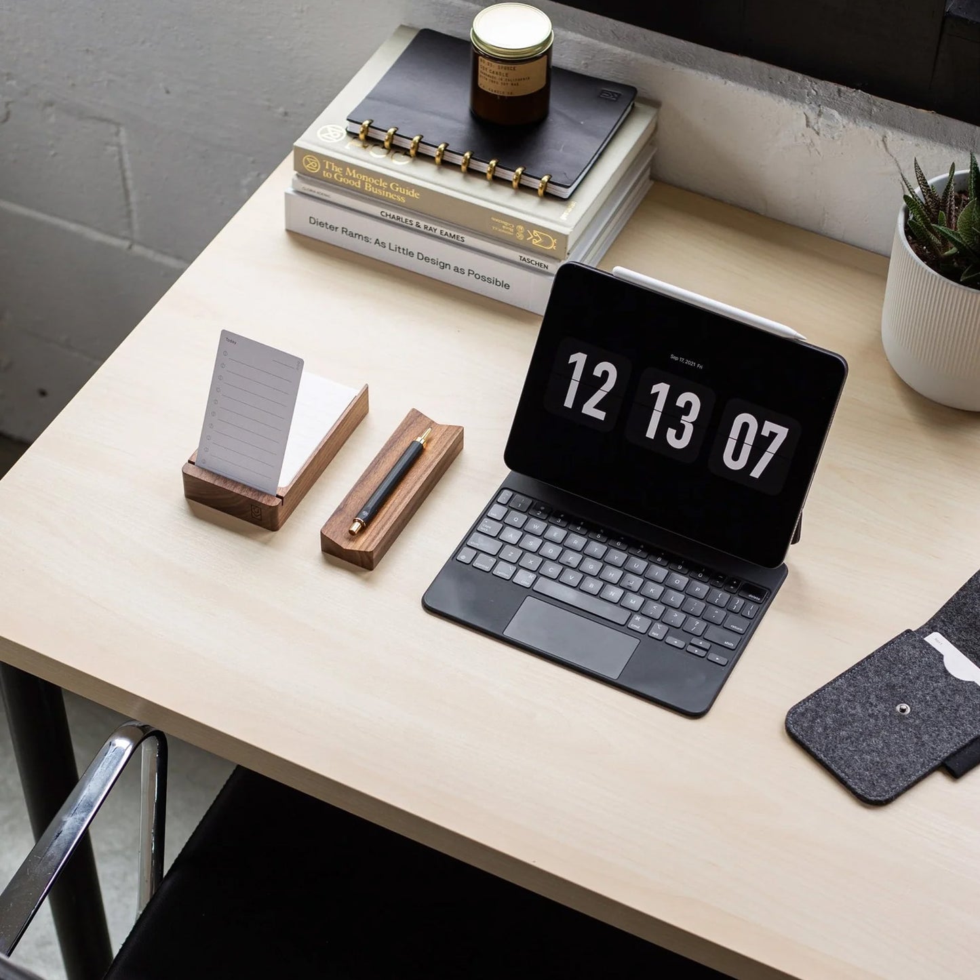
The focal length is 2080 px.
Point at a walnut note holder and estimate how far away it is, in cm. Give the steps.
Location: (285, 495)
Edge pixels: (199, 503), (365, 414)
Size in pixels = √((365 − 199)² + (503 − 414)²) = 188 px
Real size ≈ 15.2 cm
Distance from the camera = focal length × real size / size in pixels = 2080 × 15.2 / 188 = 168.2 cm
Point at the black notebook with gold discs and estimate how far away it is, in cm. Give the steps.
Location: (512, 148)
Edge pixels: (369, 95), (610, 138)
Size in pixels = √((610 − 369)² + (138 − 95)²) = 245 px
Real size ≈ 22.1 cm
Distance from the camera = focal length × real size / size in pixels = 2080 × 22.1 / 245 = 187.6 cm
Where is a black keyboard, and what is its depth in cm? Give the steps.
Location: (614, 577)
Edge pixels: (478, 527), (749, 627)
Size in pixels = √((749 − 478)² + (627 − 527)²) = 289 px
Real size ≈ 23.0 cm
Distance from the camera = focal length × real size / size in pixels = 2080 × 23.0 / 289 = 165.5 cm
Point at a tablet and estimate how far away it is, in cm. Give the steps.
Location: (675, 413)
Edge pixels: (534, 354), (814, 471)
Size in pixels = √((814 − 534)² + (471 − 354)²) = 303 px
Real size ≈ 24.1 cm
Distance from the camera = focal length × real size / size in pixels = 2080 × 24.1 / 303 = 165.4 cm
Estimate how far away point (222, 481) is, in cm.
166.6
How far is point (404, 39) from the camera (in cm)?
199.8
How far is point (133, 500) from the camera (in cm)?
168.6
